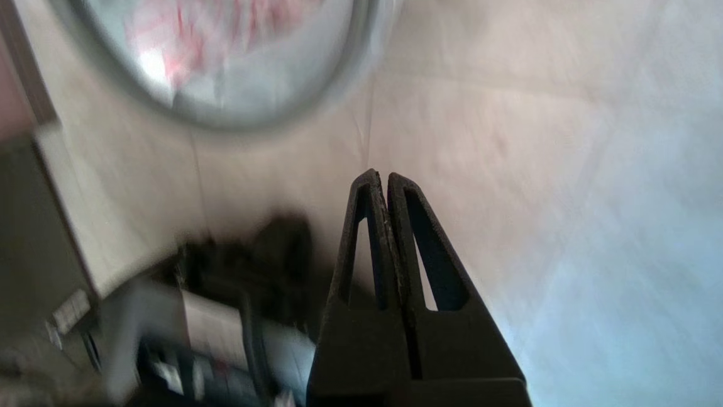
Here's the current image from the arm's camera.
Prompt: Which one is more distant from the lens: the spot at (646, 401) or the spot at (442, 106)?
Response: The spot at (646, 401)

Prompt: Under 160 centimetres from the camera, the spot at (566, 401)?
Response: Yes

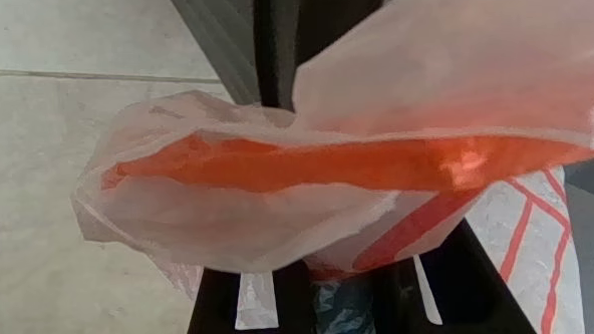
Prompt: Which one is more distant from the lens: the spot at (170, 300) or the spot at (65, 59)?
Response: The spot at (170, 300)

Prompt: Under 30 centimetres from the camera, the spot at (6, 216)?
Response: No

